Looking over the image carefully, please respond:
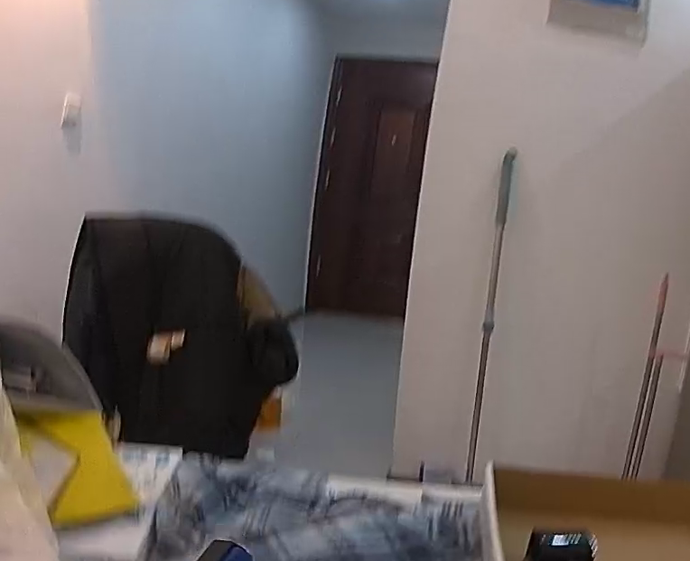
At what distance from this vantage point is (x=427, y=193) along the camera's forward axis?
1.717 meters

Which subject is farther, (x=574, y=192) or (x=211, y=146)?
(x=211, y=146)

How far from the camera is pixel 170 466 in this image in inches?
17.44

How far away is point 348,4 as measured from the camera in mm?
3853

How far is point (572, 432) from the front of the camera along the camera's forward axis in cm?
164.5

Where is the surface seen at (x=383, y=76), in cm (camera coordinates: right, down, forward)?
(23.2, -164.8, 428.0)

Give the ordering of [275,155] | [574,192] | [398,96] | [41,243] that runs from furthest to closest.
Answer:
[398,96]
[275,155]
[41,243]
[574,192]

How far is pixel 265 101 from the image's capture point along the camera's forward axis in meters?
3.385

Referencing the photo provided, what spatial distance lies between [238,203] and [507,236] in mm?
2006

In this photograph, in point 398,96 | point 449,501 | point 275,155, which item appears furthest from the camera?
point 398,96

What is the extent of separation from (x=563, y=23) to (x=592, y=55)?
0.460ft

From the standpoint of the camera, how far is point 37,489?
12.44 inches

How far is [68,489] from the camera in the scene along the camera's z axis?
365mm

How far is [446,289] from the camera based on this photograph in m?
1.723

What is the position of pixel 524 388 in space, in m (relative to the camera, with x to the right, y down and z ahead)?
(0.569, 0.342, 1.679)

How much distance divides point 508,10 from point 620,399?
1327 mm

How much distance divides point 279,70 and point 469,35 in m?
2.108

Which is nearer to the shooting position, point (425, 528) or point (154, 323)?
point (425, 528)

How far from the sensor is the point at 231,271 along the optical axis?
147.7 centimetres

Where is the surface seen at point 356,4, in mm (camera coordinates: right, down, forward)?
(-33, -2089, 3848)

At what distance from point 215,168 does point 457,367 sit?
1.846m

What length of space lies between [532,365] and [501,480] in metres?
1.345

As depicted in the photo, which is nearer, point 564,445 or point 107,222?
point 107,222
